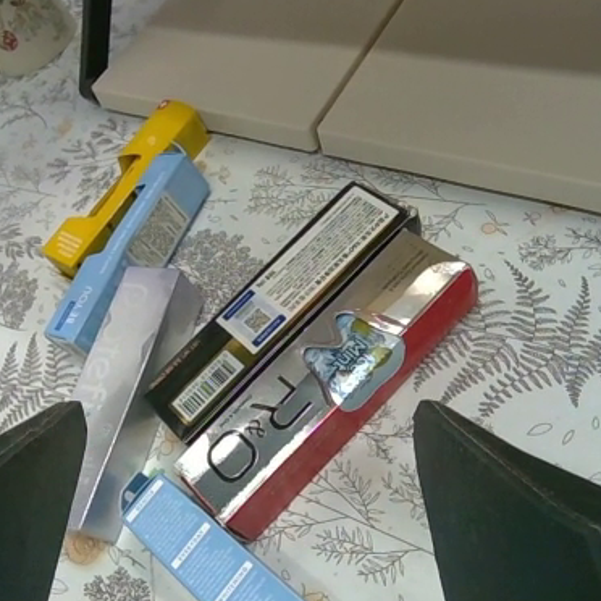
the way the long silver-grey toothpaste carton at pixel 152,311 has to move sideways to be horizontally centred in the shot: right.
If the red-and-silver foil carton at pixel 325,385 were picked up and set down at the long silver-grey toothpaste carton at pixel 152,311, it would have traveled across the image to the left.
